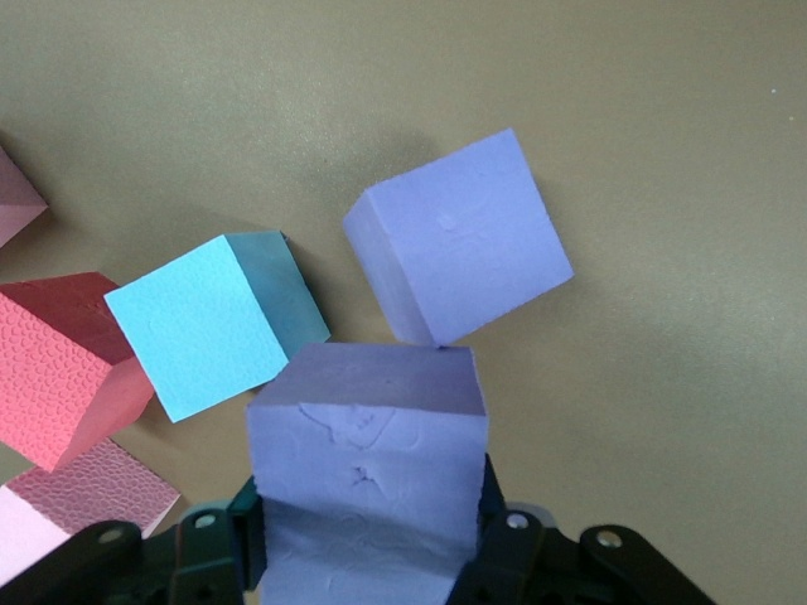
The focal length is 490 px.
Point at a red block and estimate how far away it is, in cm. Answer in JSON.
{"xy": [73, 383], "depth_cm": 20.2}
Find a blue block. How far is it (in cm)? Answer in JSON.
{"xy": [214, 322], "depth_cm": 19.3}
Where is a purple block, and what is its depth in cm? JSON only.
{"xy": [455, 240], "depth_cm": 16.7}
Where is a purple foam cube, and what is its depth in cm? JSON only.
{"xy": [20, 202], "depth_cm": 23.9}
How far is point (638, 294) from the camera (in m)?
0.237
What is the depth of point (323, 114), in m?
0.234
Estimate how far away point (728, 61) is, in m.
0.216
